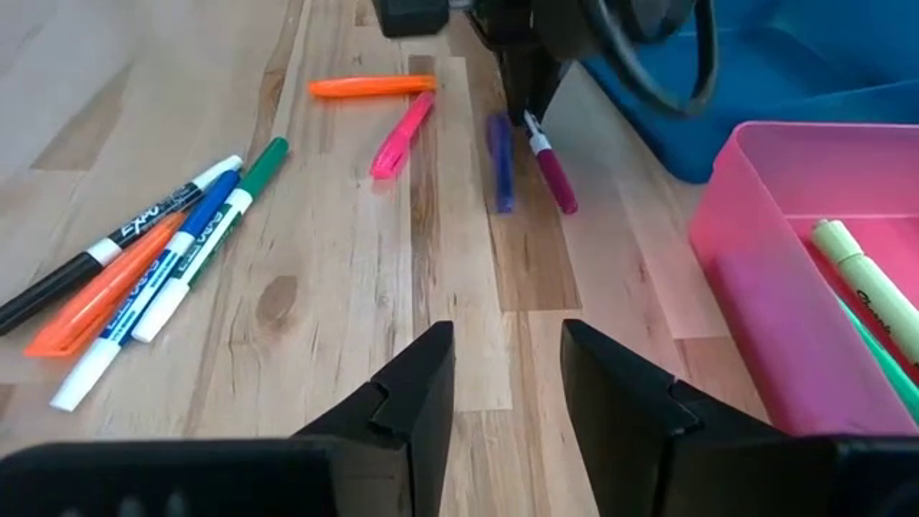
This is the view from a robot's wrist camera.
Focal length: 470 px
Would pulling the orange marker at (75, 328) toward the pink marker at (391, 158) mean dragging it to the left in the image? No.
If this photo were flipped top-to-bottom, on which side would the yellow marker at (895, 313) appear, left or right? Right.
If a level laser beam moves upward across the image from its bottom, which of the yellow marker at (895, 313) or the pink marker at (391, 158) does it cross first? The yellow marker.
If a level laser beam moves upward across the image from its bottom, which of the yellow marker at (895, 313) or the pink marker at (391, 158) does it cross first? The yellow marker.
If the gripper swept sideways toward the yellow marker at (895, 313), which of its sides, right or left, would the gripper reach first, as seen from the camera? Left.
In the camera image, the orange marker at (75, 328) is absent from which side of the pink marker at (391, 158): left or right? Right.
